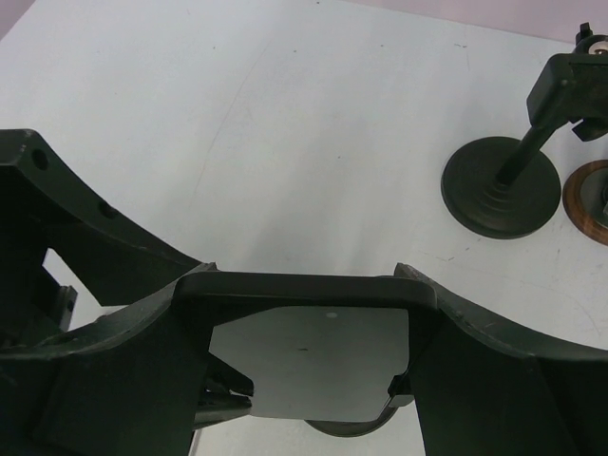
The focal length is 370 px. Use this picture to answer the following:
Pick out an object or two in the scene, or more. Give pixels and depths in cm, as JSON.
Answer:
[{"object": "brown-based holder", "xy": [589, 201], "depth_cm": 35.3}, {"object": "phone", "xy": [313, 361], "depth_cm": 12.5}]

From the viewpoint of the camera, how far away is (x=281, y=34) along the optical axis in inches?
19.70

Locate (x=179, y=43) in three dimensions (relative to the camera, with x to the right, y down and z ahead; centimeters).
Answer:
(-18.4, -26.7, 52.4)

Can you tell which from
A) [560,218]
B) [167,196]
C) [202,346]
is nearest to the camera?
[202,346]

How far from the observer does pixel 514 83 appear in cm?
42.2

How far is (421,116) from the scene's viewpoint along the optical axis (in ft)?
1.392

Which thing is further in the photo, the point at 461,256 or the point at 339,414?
the point at 461,256

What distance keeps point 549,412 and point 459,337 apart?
0.030 metres

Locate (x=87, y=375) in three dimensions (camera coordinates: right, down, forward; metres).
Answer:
(-0.037, 0.025, 0.062)

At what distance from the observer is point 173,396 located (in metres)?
0.100

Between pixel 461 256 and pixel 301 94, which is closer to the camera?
pixel 461 256

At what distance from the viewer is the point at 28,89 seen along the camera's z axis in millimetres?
534

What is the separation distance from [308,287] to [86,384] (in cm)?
5.0

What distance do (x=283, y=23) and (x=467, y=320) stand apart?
1.720 feet

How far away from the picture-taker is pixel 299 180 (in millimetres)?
417

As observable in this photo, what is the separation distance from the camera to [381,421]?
1.057 ft

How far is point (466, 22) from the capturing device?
0.461 meters

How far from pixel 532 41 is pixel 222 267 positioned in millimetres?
449
